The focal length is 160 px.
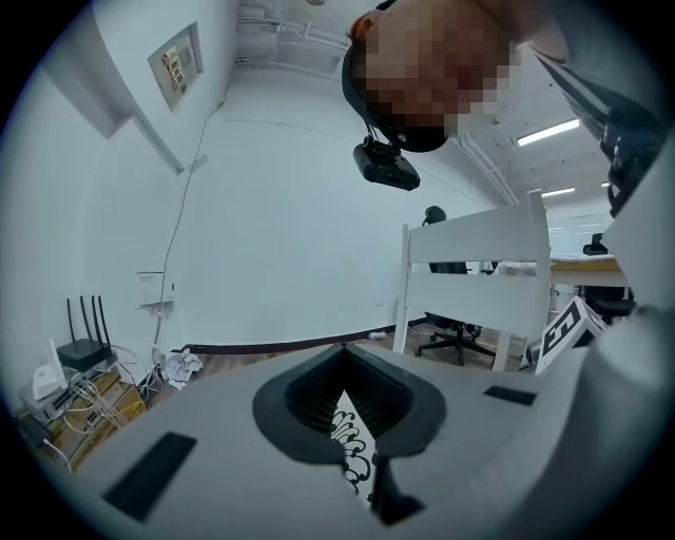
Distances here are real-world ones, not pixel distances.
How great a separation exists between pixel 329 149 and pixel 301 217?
0.758 metres

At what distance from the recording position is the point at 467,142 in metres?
1.643

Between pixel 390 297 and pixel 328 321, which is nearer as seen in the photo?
pixel 328 321

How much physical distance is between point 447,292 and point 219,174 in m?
1.568

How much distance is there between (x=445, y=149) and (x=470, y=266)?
2042 millimetres

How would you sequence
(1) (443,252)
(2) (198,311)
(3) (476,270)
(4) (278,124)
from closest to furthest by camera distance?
(1) (443,252), (2) (198,311), (4) (278,124), (3) (476,270)

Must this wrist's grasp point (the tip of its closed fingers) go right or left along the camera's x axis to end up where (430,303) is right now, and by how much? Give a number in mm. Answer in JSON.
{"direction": "right", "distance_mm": 217}

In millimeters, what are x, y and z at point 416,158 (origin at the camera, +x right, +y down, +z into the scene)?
(1003, -1452, 1747)

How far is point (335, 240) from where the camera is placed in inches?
52.98

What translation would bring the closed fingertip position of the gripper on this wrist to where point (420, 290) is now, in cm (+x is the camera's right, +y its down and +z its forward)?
(20.4, 0.5, 28.4)

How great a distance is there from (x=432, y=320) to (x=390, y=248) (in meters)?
0.819

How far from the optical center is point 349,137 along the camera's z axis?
1378 mm

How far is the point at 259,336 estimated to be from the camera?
3.673ft

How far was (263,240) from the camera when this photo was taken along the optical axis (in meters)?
1.127

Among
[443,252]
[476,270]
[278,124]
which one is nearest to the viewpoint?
[443,252]

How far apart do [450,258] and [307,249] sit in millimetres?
1077

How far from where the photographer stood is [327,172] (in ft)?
4.280

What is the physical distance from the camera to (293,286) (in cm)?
122.0

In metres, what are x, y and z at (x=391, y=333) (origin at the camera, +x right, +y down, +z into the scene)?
(0.539, 0.682, 1.550)

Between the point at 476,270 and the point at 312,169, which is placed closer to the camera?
the point at 312,169

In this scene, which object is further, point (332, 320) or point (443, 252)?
point (332, 320)

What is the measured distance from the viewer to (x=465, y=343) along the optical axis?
968 mm

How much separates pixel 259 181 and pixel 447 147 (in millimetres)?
3043

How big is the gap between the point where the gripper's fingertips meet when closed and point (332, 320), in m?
1.300

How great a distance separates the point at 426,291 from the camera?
1.234 ft

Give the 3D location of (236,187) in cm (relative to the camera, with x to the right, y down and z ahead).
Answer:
(-79.9, -63.1, 103.2)

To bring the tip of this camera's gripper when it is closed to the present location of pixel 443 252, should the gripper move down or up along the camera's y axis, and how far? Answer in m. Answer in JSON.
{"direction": "up", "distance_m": 0.091}
